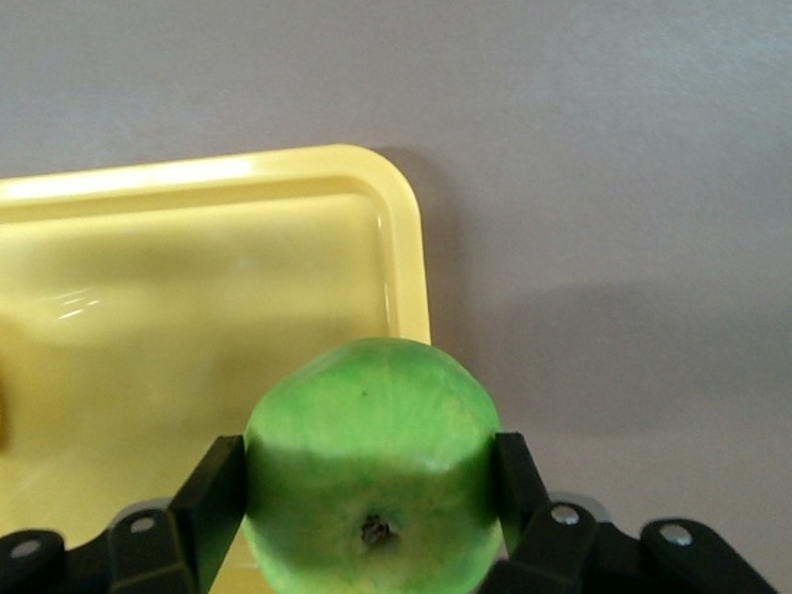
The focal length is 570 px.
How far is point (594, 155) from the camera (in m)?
0.27
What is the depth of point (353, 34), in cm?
27.6
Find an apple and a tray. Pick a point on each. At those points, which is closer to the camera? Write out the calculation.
Apple: pixel (369, 443), depth ≈ 14.1 cm
Tray: pixel (133, 302), depth ≈ 31.3 cm
Compare the depths: 14.1 < 31.3
Closer to the camera: apple
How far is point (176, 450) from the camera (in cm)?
32.5
